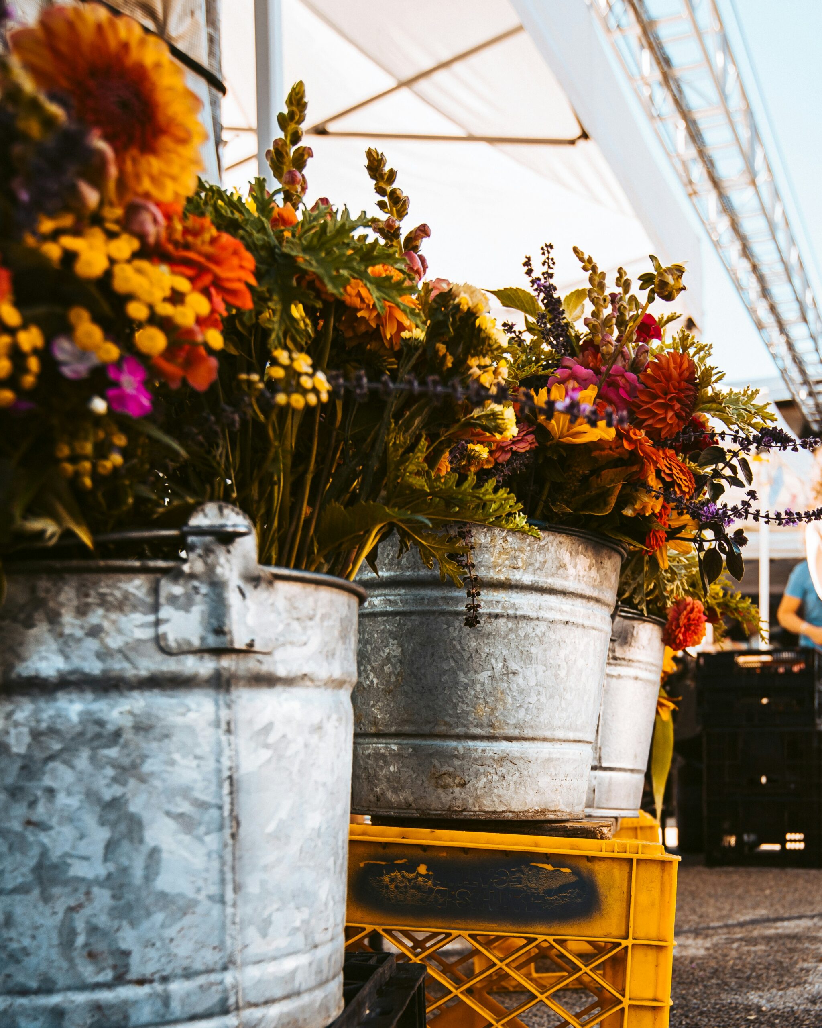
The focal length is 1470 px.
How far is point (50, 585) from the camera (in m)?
0.961
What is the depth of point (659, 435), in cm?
140.3
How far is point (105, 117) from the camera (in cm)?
87.9
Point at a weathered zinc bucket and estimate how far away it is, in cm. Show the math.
Pixel: (484, 681)
Edges: (402, 816), (574, 531)
Apparent size = sqrt((574 - 402)**2 + (816 - 531)**2) = 333 px
Actual size ~ 32.1 cm
Depth = focal length * actual size / apparent size = 1470 * 32.1 / 333 = 141.7 cm
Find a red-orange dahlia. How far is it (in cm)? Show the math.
Pixel: (208, 259)
Edges: (163, 213), (253, 304)
Apparent size = sqrt((253 - 163)**2 + (304 - 213)**2) = 128 px
Actual size ~ 8.2 cm
Depth = focal length * actual size / apparent size = 1470 * 8.2 / 128 = 94.2 cm
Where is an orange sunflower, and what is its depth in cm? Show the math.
Pixel: (120, 94)
Edges: (46, 10), (196, 183)
Apparent size = sqrt((196 - 46)**2 + (183 - 10)**2) = 229 px
Actual size ~ 13.7 cm
Depth = focal length * actual size / apparent size = 1470 * 13.7 / 229 = 87.9 cm
